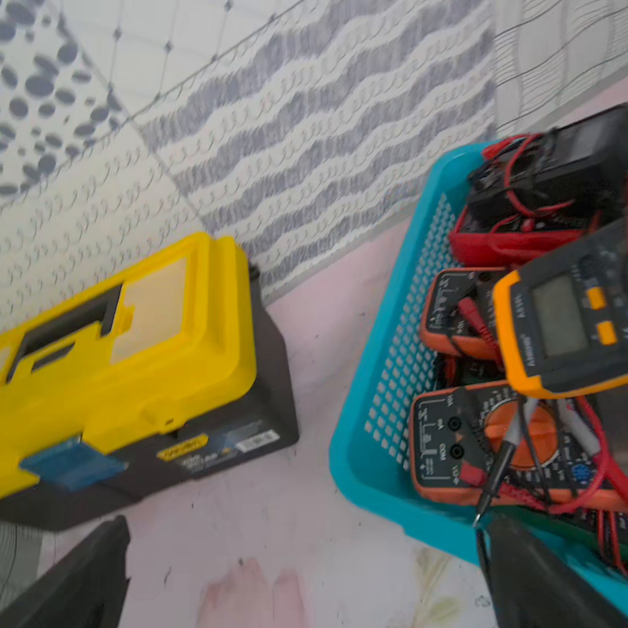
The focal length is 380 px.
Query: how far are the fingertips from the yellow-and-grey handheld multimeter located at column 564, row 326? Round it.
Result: 16 centimeters
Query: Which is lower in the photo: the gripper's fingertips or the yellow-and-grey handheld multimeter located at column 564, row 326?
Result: the gripper's fingertips
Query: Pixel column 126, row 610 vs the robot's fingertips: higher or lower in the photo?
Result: lower
